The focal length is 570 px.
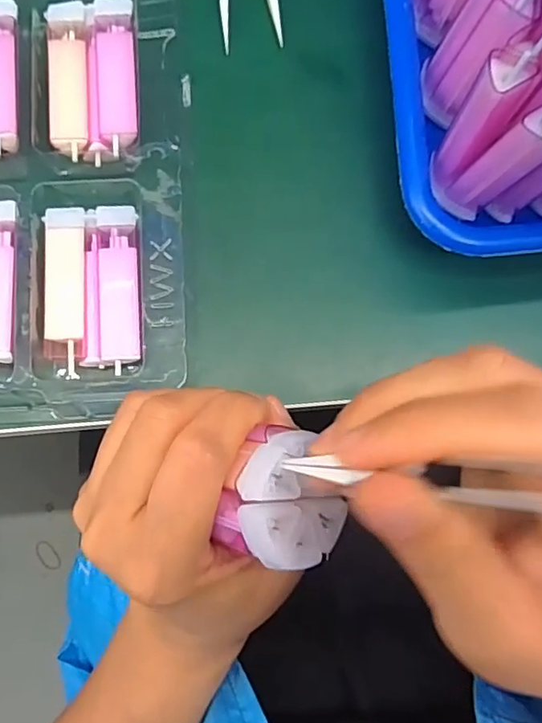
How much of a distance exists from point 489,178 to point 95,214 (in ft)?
0.526

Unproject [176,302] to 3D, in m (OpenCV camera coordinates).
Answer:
(-0.041, -0.023, 0.232)

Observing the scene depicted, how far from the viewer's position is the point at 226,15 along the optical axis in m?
0.281

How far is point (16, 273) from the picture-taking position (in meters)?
0.232

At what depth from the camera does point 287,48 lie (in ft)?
0.937

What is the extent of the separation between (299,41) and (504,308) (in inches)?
6.28

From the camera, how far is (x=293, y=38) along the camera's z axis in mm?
287

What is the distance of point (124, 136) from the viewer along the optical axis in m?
0.253

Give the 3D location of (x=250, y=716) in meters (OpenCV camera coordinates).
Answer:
(-0.010, 0.147, 0.227)

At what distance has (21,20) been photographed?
0.256m

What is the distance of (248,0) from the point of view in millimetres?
284

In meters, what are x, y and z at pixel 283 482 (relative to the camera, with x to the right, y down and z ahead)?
(0.002, 0.035, 0.161)

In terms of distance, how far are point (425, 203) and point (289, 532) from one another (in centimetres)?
15.4

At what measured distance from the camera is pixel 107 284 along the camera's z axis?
239 millimetres

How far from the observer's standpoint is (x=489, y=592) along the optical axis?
139 mm
